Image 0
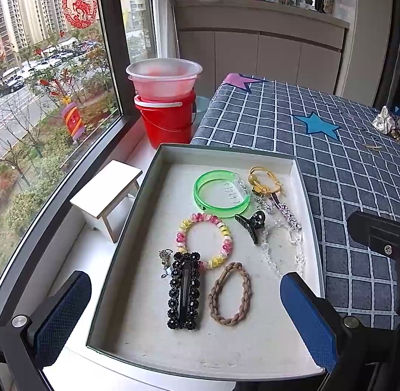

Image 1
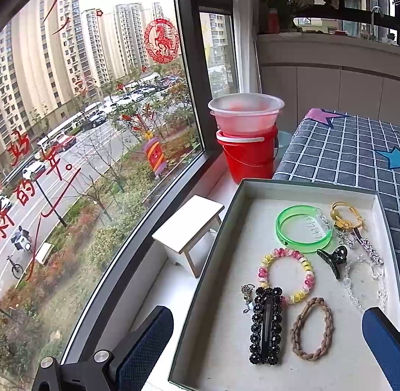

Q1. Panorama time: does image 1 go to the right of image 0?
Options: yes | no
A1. no

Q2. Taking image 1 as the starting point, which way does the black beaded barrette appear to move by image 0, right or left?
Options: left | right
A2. left

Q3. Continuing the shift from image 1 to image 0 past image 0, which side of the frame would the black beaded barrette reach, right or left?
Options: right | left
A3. left

